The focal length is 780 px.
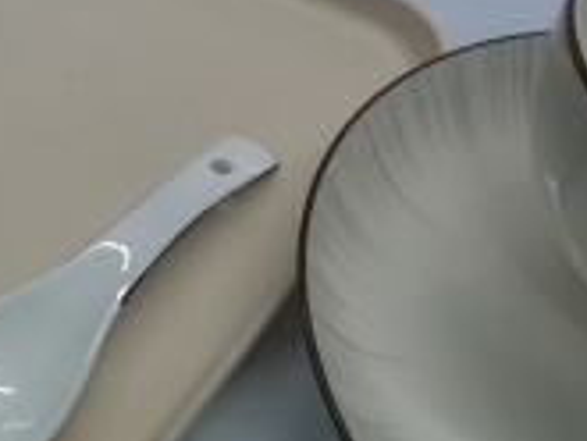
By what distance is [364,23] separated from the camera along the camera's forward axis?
0.266 meters

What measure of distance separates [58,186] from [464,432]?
0.410 feet

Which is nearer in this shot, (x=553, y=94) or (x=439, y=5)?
(x=553, y=94)

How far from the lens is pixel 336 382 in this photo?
156 millimetres

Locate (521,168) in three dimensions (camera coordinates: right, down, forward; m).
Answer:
(0.063, -0.014, 0.224)

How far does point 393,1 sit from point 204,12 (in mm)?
63

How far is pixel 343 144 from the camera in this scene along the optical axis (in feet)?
0.632

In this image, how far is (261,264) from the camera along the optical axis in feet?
0.668

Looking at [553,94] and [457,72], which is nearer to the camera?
[553,94]

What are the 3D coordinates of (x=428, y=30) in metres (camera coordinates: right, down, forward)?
(0.042, -0.060, 0.255)

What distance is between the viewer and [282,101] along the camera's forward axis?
243mm

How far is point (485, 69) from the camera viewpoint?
0.222 m

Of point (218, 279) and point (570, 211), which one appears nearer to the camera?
point (570, 211)

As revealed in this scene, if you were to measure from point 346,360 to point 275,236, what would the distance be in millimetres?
51

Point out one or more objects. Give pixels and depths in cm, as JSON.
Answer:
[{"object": "spoon", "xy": [51, 339], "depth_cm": 17.5}]

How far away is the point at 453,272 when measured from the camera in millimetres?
201

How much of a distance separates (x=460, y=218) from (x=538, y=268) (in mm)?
23

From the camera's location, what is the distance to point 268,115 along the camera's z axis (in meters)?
0.239
